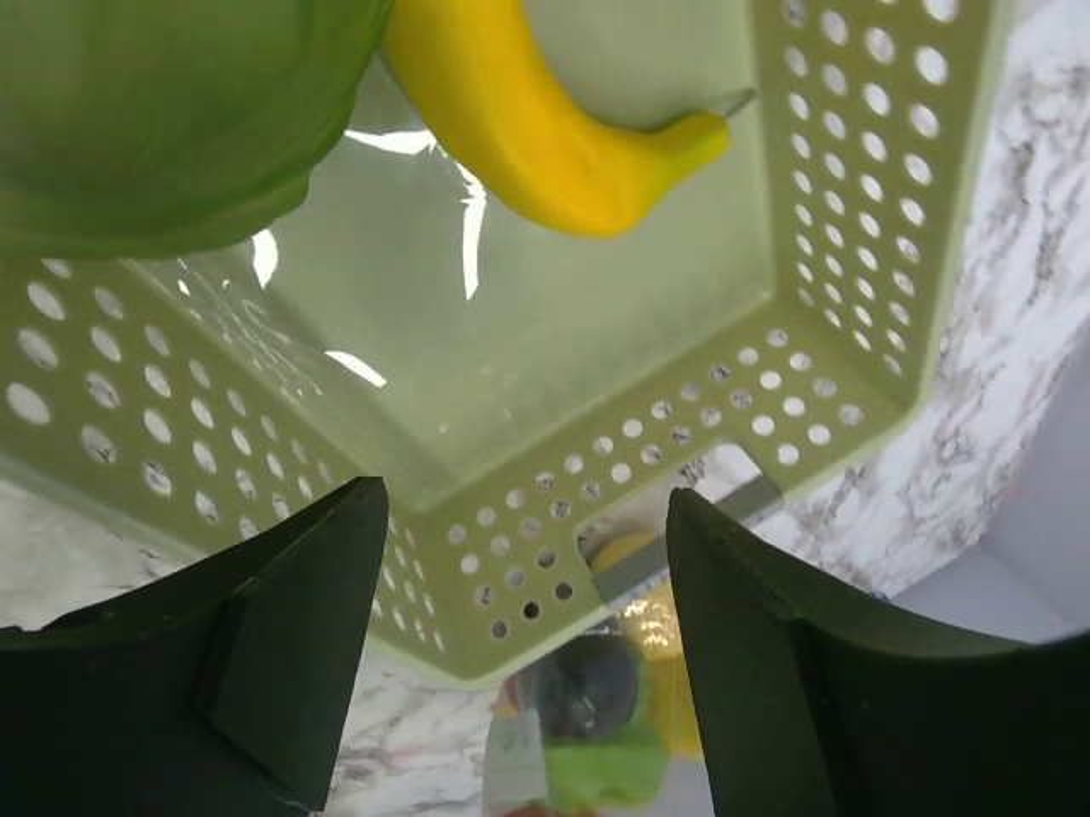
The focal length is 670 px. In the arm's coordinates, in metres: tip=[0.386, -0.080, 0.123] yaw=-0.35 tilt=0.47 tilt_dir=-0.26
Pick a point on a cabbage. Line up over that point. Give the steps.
Cabbage: pixel (167, 126)
Spot straight below the gripper: (387, 270)
Offset right in the picture: about -0.038 m
Offset up in the picture: about 0.087 m
Picture right, in the arm's axes = (cos(yaw), sin(yaw)) = (cos(-0.35), sin(-0.35)) = (0.939, -0.343)
Picture up, in the arm's axes = (-sin(yaw), cos(yaw)) = (0.343, 0.939)
Move = offset right * picture right + offset up * picture up = -0.038 * (0.939, -0.343) + 0.087 * (0.343, 0.939) = (-0.006, 0.095) m
Target = tip + move = (0.386, -0.080) + (-0.006, 0.095) = (0.380, 0.015) m
Length of the move = sqrt((-0.006)^2 + 0.095^2) = 0.095 m
Lined up before moving (within 0.02 m)? 0.095 >= 0.02, so no
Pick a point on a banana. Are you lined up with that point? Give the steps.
Banana: pixel (576, 174)
Spot straight below the gripper: (387, 270)
Offset right in the picture: about 0.047 m
Offset up in the picture: about 0.037 m
Picture right, in the arm's axes = (cos(yaw), sin(yaw)) = (cos(-0.35), sin(-0.35)) = (0.939, -0.343)
Picture up, in the arm's axes = (-sin(yaw), cos(yaw)) = (0.343, 0.939)
Move = offset right * picture right + offset up * picture up = 0.047 * (0.939, -0.343) + 0.037 * (0.343, 0.939) = (0.057, 0.019) m
Target = tip + move = (0.386, -0.080) + (0.057, 0.019) = (0.443, -0.061) m
Length of the move = sqrt(0.057^2 + 0.019^2) = 0.060 m
Lined up (within 0.02 m)? 0.060 >= 0.02, so no
